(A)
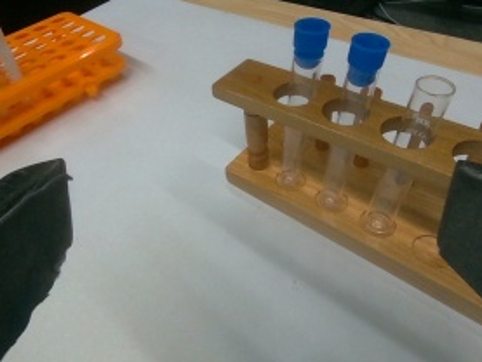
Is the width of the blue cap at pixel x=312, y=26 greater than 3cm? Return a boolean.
false

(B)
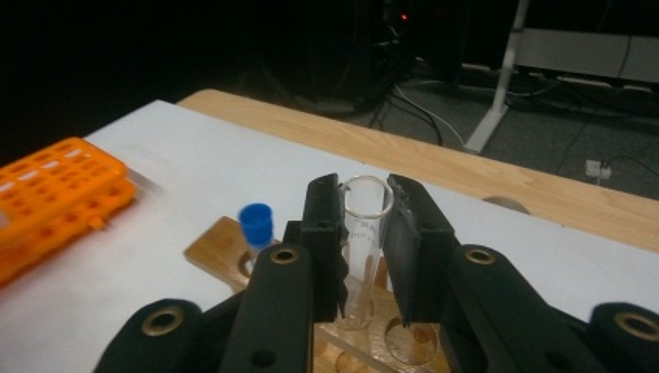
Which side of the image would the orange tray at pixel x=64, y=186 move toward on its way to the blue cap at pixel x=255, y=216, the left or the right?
right

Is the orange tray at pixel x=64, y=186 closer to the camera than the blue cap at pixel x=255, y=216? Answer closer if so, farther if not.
farther

